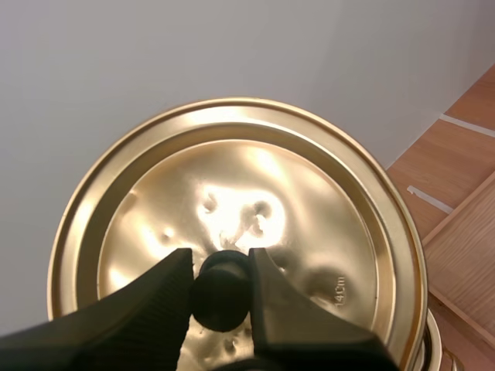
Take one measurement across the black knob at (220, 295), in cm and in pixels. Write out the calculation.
Physical size ≈ 3.0 cm
Opposite edges: (220, 251), (220, 331)
Size in pixels = 331 - 251 = 80 px
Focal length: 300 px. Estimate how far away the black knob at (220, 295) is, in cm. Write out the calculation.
Distance = focal length · physical size / size in pixels = 300 · 3.0 / 80 = 11.2 cm
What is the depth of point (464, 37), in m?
0.501
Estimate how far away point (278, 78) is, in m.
0.370
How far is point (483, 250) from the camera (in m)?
0.454
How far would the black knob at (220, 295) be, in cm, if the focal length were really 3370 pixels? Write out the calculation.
Distance = focal length · physical size / size in pixels = 3370 · 3.0 / 80 = 126.4 cm
